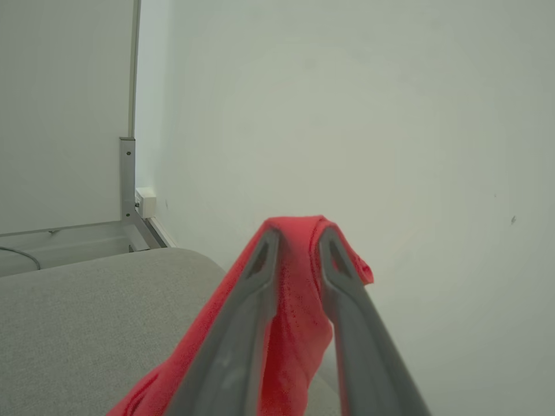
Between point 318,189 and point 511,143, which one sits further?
point 318,189

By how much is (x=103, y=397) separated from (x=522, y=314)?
441mm

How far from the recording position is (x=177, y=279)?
439mm

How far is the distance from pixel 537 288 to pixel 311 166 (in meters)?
0.363

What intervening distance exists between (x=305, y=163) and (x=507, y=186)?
30.9 cm

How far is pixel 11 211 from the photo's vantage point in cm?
80.7

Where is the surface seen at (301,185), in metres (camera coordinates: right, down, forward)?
(0.045, -0.042, 0.524)

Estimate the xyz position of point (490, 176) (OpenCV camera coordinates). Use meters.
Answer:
(0.245, -0.038, 0.300)

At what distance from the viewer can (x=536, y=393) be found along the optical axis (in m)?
0.267

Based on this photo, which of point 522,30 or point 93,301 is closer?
point 522,30

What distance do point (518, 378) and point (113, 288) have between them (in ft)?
1.722

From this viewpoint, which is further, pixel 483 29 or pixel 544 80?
pixel 483 29

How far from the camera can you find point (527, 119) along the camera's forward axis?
26.6 cm

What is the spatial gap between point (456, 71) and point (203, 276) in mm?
447

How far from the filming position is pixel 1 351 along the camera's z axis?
0.284 meters

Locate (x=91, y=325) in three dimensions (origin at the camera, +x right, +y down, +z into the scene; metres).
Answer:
(-0.210, 0.134, 0.329)

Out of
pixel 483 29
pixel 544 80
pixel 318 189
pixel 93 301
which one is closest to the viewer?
pixel 544 80

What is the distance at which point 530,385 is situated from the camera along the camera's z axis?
27.1 centimetres

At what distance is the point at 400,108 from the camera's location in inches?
14.76

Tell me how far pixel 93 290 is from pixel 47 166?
1.999ft

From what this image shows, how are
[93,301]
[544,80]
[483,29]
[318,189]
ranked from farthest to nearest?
[318,189]
[93,301]
[483,29]
[544,80]

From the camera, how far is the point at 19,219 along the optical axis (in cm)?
82.5

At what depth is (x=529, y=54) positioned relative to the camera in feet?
0.854
